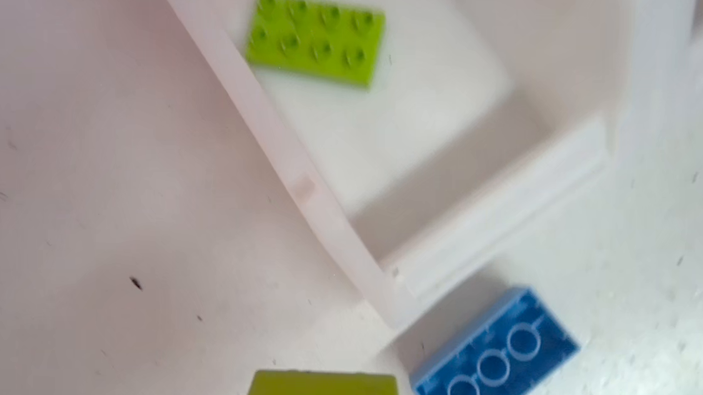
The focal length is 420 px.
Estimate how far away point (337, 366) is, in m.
0.208
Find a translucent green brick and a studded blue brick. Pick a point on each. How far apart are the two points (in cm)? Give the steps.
Translucent green brick: at (309, 36), depth ≈ 20.0 cm
Studded blue brick: at (513, 344), depth ≈ 18.0 cm
Gap across the image ≈ 15.9 cm
Depth gap = 20.0 − 18.0 = 2.0 cm
Total distance = √(gap across the image² + depth gap²) = √(15.9² + 2.0²) = 16.0 cm
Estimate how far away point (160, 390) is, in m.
0.220
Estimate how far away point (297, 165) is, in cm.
13.4
